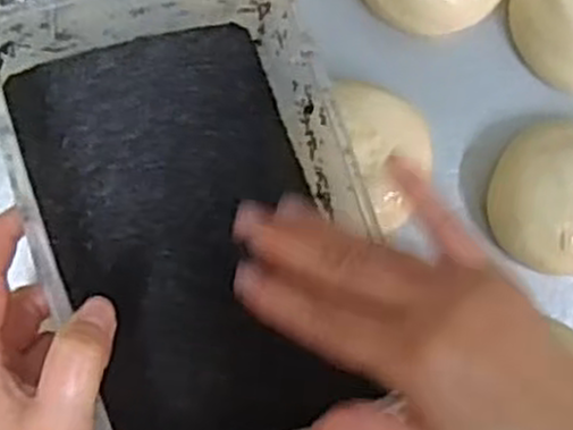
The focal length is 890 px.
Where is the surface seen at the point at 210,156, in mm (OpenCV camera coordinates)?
(-35, -27, 412)

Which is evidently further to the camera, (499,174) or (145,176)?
(499,174)

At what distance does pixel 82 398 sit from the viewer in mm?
323

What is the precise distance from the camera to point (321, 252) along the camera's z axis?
1.135 feet

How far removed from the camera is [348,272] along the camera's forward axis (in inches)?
13.35

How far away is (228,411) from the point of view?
1.294 feet

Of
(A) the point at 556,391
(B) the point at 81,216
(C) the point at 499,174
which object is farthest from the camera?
(C) the point at 499,174

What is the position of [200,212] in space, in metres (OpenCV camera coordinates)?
(-0.040, -0.001, 0.409)

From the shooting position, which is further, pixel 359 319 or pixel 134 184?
pixel 134 184

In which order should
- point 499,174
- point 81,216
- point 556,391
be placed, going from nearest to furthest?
point 556,391, point 81,216, point 499,174

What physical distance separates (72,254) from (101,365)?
0.256ft

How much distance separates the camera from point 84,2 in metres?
0.38

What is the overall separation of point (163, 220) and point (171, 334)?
0.05 meters

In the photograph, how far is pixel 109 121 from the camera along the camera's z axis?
40.2 centimetres

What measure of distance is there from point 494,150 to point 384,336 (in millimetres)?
209

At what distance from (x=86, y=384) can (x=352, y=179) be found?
14.1cm

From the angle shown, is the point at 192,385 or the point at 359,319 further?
the point at 192,385

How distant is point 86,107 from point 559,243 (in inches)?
9.85

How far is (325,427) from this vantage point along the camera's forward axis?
0.30 m

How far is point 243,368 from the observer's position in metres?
0.40

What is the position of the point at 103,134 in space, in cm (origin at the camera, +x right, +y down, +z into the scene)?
(-8.2, -3.6, 40.0)

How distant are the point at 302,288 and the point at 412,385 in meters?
0.06

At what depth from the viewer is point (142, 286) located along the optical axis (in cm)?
40.0
